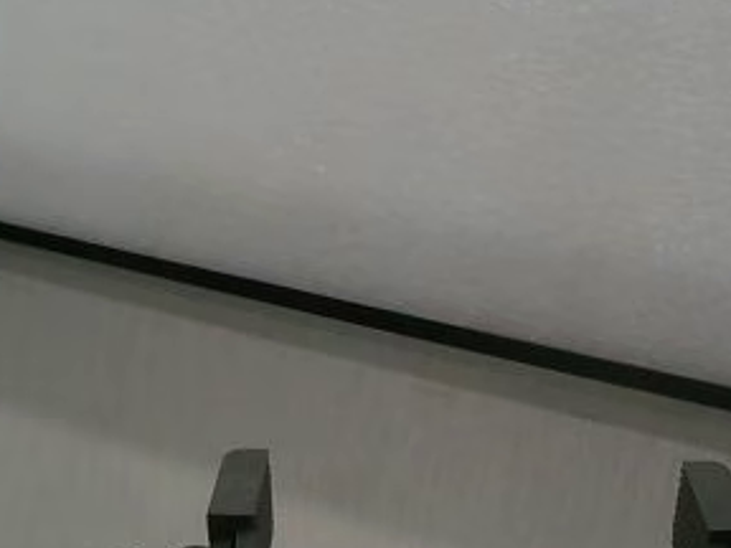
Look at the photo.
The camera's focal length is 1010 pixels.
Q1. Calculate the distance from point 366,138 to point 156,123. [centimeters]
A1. roughly 13.1 cm

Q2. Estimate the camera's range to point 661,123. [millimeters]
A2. roughly 462 mm

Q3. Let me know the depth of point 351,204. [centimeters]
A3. roughly 53.1 cm

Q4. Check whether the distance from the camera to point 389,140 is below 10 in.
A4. no

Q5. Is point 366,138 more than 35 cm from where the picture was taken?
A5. yes

